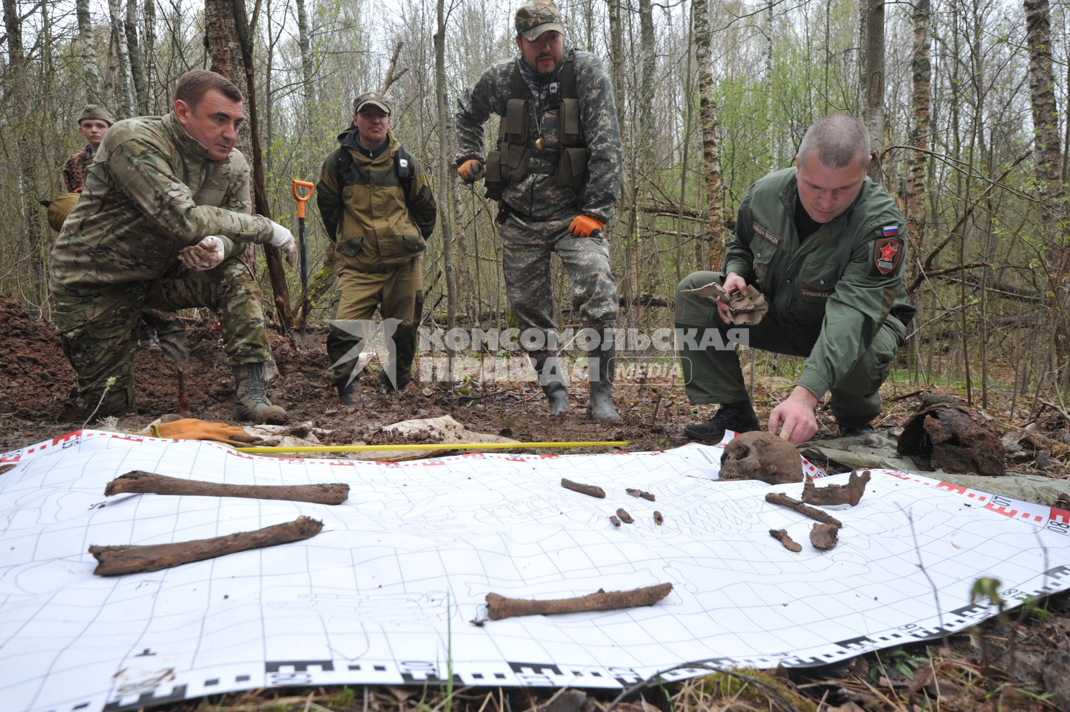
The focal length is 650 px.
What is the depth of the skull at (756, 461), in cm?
234.4
